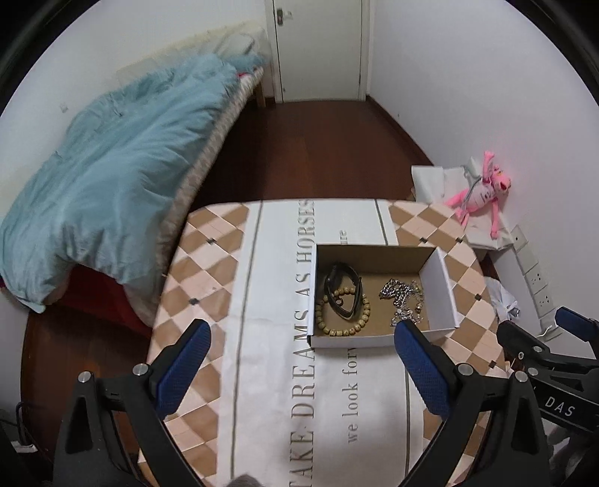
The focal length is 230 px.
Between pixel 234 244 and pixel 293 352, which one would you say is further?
pixel 234 244

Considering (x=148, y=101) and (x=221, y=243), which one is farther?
(x=148, y=101)

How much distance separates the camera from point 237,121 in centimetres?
171.9

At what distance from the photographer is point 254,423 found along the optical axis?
228 mm

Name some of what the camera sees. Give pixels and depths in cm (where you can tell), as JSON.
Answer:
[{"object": "open white cardboard box", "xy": [440, 288], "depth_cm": 26.5}, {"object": "black band", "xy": [342, 287]}, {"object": "wooden bead bracelet", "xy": [342, 333]}, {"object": "teal blanket", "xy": [104, 179]}, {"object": "white lettered strip", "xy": [285, 337], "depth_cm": 29.5}]

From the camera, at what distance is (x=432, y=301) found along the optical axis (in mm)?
283

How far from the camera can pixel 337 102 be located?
6.240ft

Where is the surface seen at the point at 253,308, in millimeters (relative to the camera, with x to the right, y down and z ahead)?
(-68, 78, 320)

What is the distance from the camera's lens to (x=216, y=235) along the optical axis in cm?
40.1

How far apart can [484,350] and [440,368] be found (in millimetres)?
314

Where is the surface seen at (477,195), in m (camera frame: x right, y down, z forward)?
(0.673, -0.225, 0.663)

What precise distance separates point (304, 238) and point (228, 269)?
137 millimetres

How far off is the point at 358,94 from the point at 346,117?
1.827 ft

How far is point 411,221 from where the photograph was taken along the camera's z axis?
399mm

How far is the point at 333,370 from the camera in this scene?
26.6cm

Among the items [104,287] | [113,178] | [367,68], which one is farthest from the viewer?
[367,68]

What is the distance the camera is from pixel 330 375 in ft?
0.861

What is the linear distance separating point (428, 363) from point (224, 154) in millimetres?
1599
